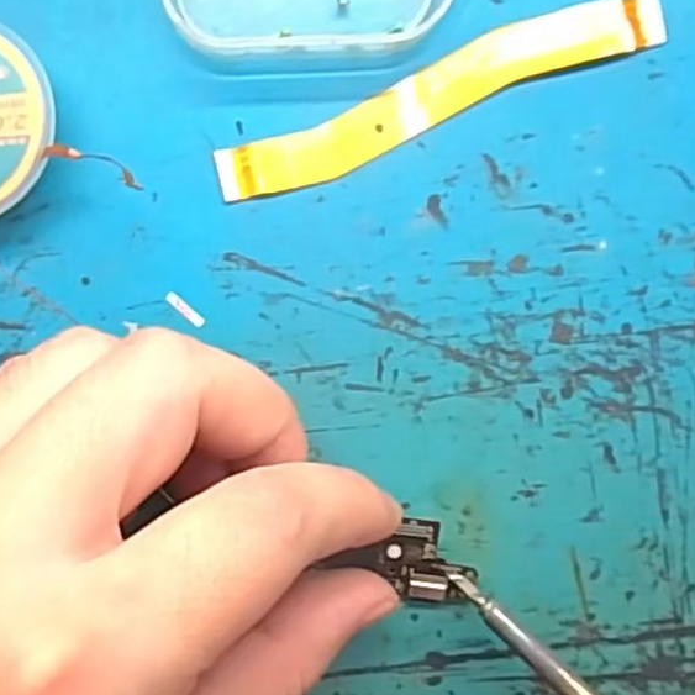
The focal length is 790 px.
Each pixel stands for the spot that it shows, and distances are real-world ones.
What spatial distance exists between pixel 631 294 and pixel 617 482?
41 mm

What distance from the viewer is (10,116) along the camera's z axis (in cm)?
16.3

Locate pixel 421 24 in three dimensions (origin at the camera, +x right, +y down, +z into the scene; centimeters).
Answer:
(1.5, -7.2, 18.3)

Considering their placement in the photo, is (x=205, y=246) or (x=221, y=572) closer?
(x=221, y=572)

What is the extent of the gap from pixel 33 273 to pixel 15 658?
0.322ft

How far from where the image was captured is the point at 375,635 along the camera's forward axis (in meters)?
0.18

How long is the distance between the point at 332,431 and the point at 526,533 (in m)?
0.05

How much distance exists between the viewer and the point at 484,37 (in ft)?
0.61

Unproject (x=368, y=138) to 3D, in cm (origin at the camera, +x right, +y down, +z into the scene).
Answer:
(0.3, -4.7, 18.3)

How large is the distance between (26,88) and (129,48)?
0.03 meters

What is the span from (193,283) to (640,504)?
110 millimetres

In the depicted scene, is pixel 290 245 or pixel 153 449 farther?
pixel 290 245

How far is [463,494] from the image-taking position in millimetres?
183

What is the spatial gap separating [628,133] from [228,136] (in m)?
0.09

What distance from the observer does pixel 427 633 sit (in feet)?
0.59

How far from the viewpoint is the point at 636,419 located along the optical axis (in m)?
0.19

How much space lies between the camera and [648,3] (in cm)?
18.9

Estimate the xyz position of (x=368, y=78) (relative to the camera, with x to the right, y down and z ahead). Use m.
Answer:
(0.003, -0.060, 0.183)

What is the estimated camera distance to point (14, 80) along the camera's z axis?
0.16m

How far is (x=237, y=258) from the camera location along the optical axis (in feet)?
0.59
